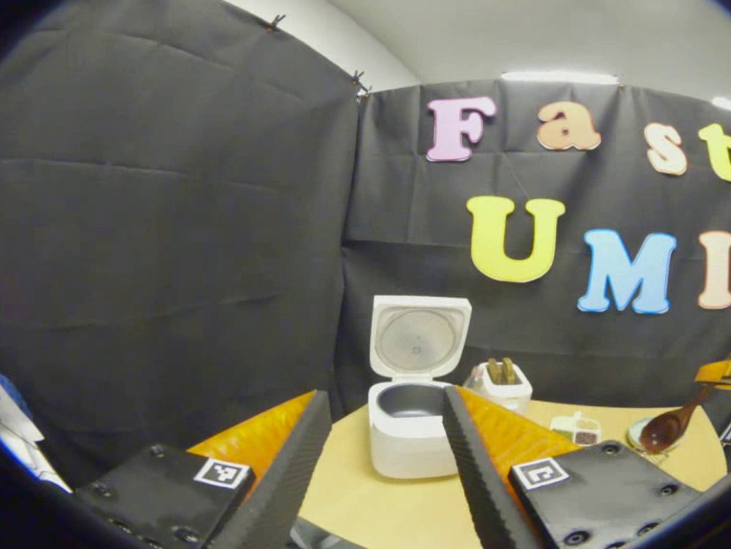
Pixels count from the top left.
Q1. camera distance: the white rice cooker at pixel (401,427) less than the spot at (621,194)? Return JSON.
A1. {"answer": true}

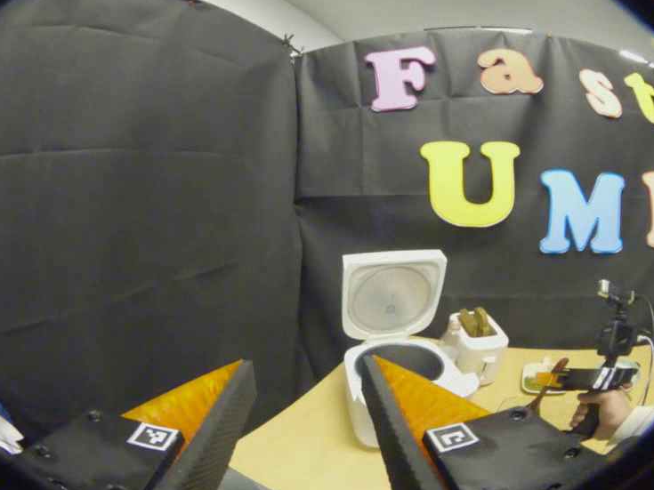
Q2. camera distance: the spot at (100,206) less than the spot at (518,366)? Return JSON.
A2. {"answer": true}

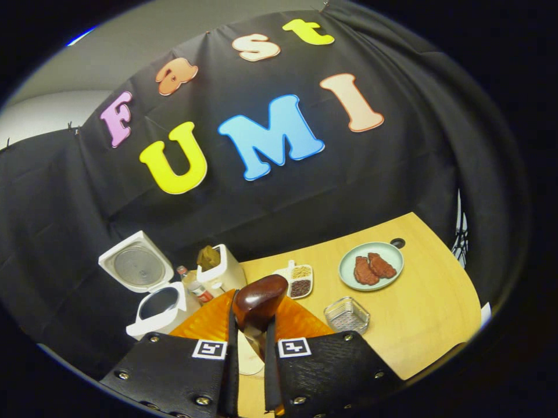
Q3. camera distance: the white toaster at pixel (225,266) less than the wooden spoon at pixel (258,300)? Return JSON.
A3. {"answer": false}

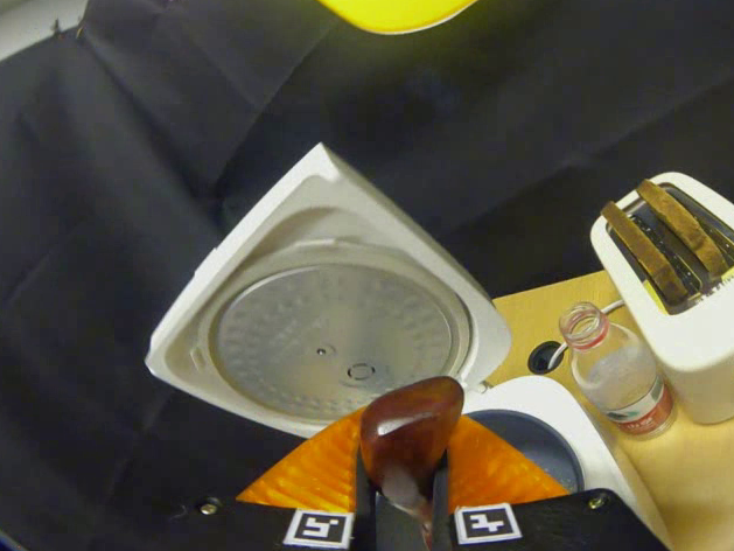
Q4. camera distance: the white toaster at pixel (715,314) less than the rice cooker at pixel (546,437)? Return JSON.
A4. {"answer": true}

